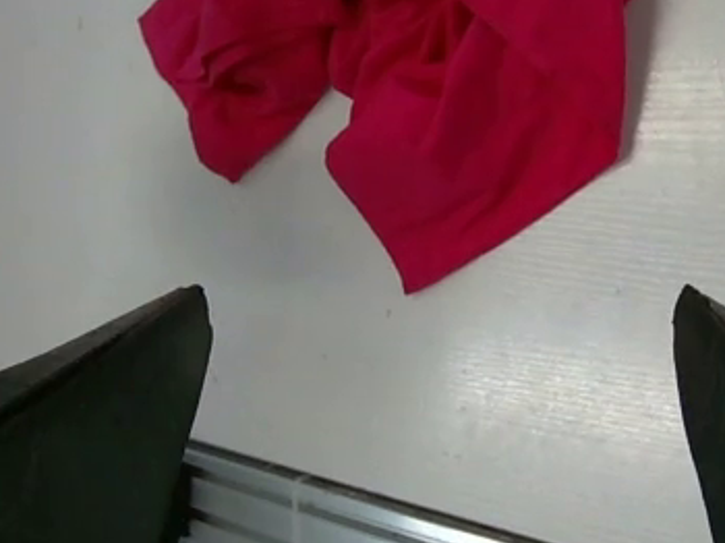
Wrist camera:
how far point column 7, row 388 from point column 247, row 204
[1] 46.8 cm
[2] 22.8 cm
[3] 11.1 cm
1
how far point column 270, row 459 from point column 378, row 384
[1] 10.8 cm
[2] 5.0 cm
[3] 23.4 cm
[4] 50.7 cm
1
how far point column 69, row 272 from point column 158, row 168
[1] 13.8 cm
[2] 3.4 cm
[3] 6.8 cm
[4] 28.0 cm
1
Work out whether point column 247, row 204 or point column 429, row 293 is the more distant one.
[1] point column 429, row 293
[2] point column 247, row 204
2
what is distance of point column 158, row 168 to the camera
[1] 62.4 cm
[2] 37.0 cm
1
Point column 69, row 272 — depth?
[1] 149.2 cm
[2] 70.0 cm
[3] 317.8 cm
2
